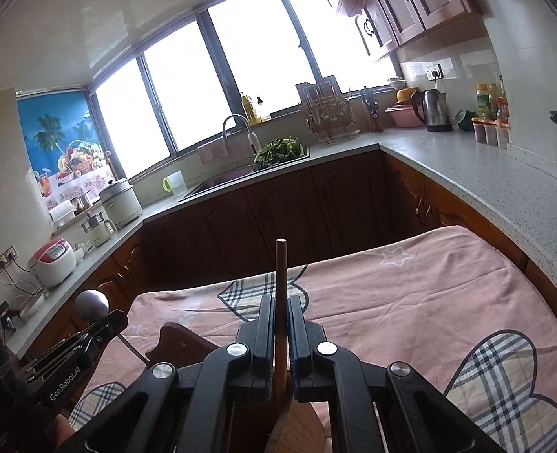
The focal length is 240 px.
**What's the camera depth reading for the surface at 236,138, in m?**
The surface at 236,138 sits about 1.60 meters away.

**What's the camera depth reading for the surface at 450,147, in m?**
The surface at 450,147 sits about 0.68 meters away.

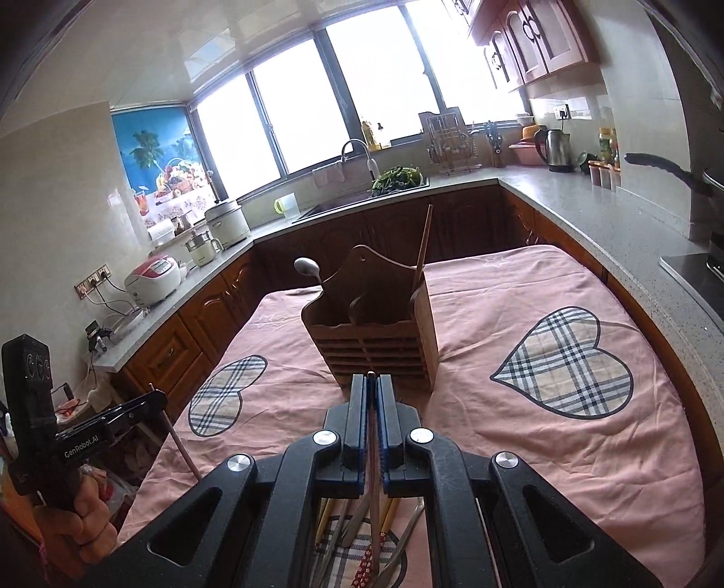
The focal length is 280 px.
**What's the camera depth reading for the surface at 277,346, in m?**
The surface at 277,346 sits about 0.54 meters away.

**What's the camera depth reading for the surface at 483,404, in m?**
The surface at 483,404 sits about 0.30 meters away.

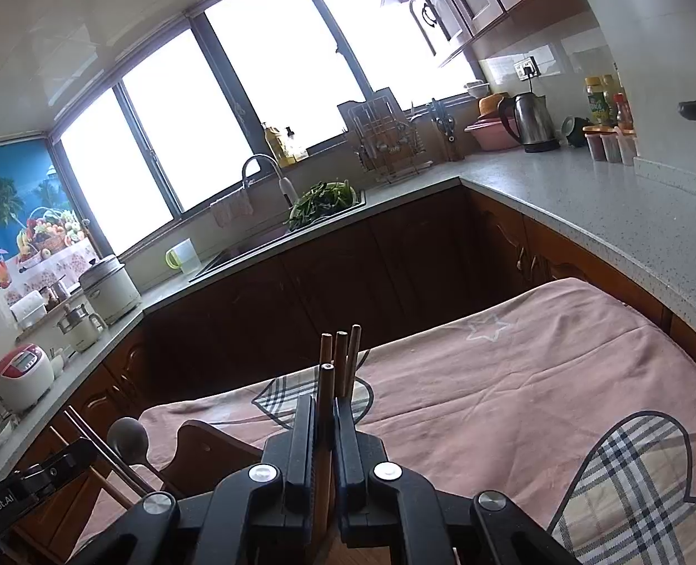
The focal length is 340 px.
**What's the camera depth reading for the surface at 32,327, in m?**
The surface at 32,327 sits about 1.13 meters away.

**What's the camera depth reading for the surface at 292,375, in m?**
The surface at 292,375 sits about 0.49 meters away.

